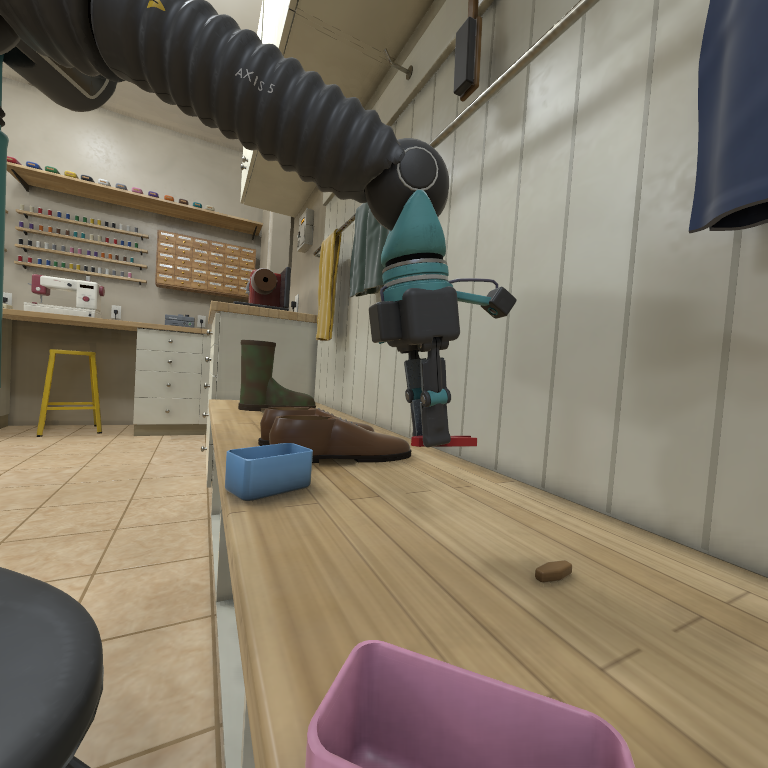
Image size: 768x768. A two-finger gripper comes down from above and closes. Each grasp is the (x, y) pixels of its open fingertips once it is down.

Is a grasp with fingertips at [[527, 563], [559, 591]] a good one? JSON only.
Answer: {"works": true}

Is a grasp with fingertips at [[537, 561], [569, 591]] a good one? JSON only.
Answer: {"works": true}

